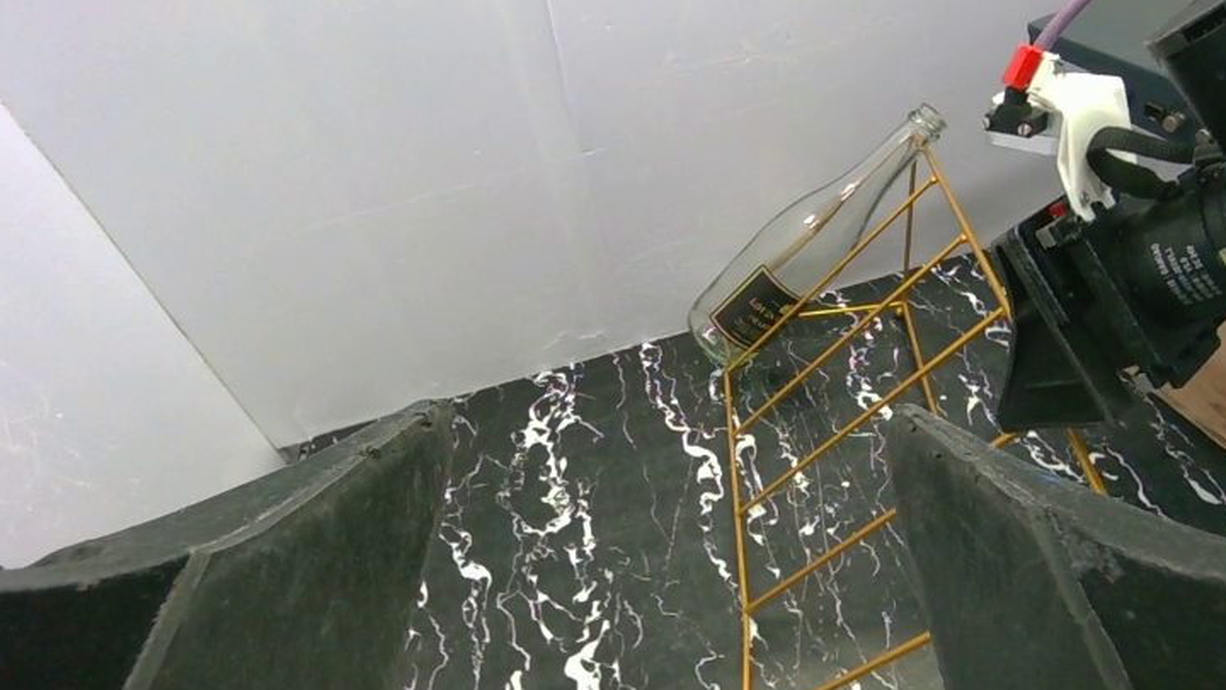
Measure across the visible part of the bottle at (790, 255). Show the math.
Real size ≈ 29.4 cm
Edges: (702, 346), (933, 110)
Apparent size = √((933 − 702)² + (346 − 110)²) = 330 px
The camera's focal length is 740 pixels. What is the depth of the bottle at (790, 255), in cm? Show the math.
Distance = focal length × real size ÷ apparent size = 740 × 29.4 ÷ 330 = 65.9 cm
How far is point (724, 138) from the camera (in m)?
0.708
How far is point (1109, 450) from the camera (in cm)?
61.1
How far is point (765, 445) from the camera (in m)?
0.678
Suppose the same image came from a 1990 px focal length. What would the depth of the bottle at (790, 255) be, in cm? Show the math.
Distance = focal length × real size ÷ apparent size = 1990 × 29.4 ÷ 330 = 177.3 cm
